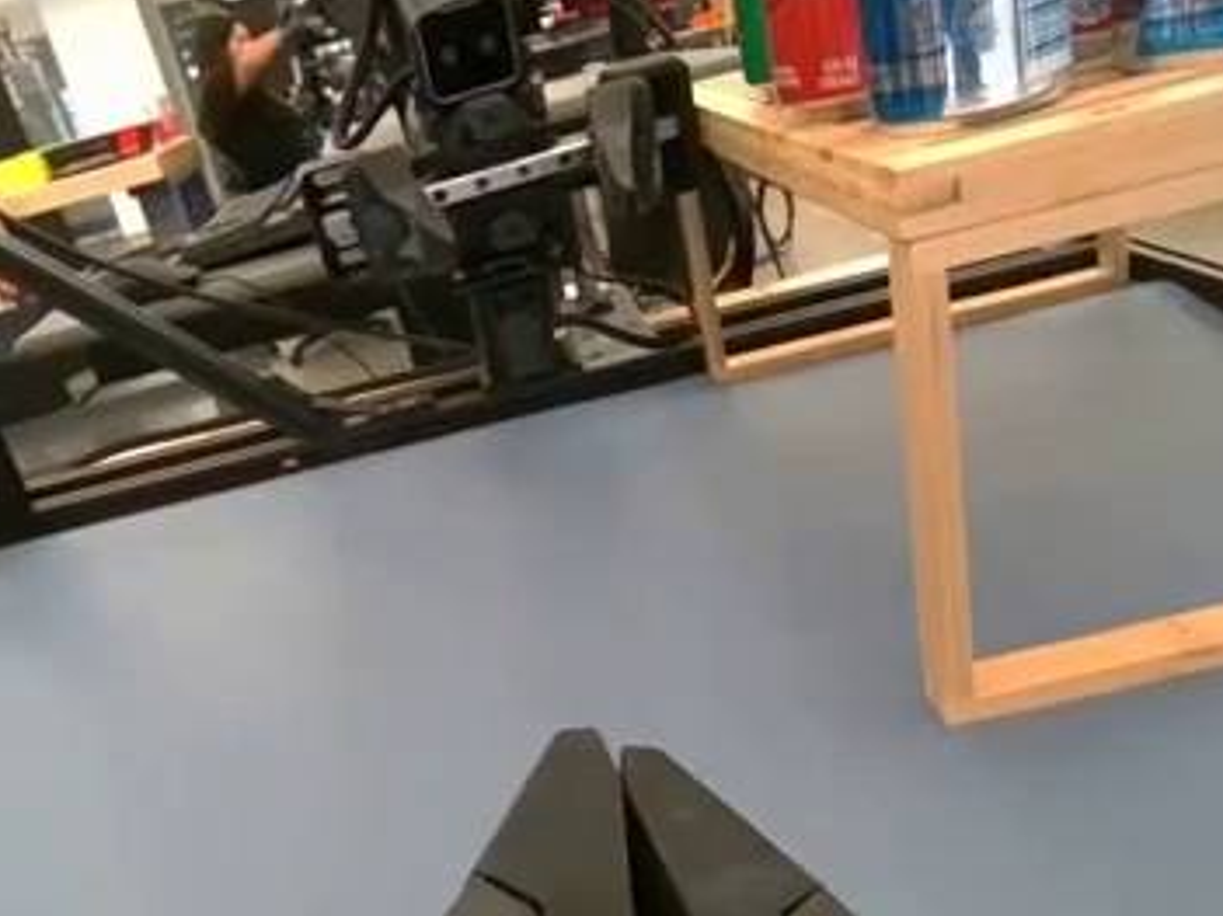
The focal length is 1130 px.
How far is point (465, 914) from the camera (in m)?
0.070
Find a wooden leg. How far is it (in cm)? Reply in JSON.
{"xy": [921, 280], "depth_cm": 28.4}
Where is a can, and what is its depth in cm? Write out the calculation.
Pixel: (966, 29)
Opposite edges: (869, 50), (1071, 50)
Size in pixels = 1071 - 869 = 202 px
Physical size: about 5.2 cm
Depth = focal length * physical size / size in pixels = 1130 * 5.2 / 202 = 29.1 cm
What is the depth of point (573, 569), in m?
0.506
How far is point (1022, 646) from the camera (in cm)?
37.5
